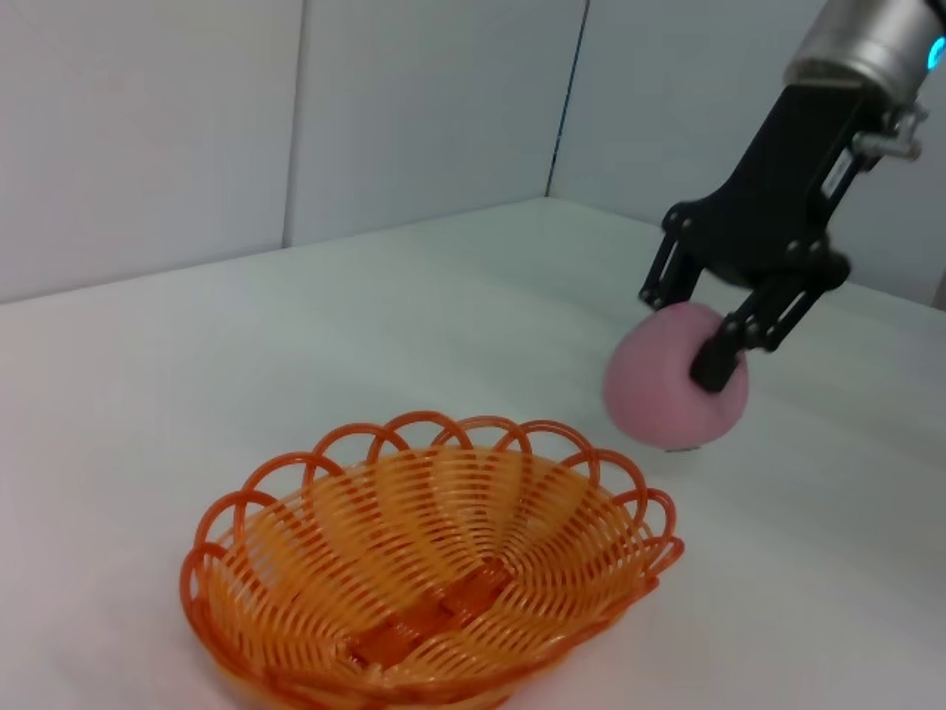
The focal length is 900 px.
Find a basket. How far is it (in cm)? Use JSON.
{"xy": [432, 576], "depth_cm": 31.1}
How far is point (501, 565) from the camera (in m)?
0.323
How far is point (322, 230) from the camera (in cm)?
64.8
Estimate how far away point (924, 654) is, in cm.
32.7
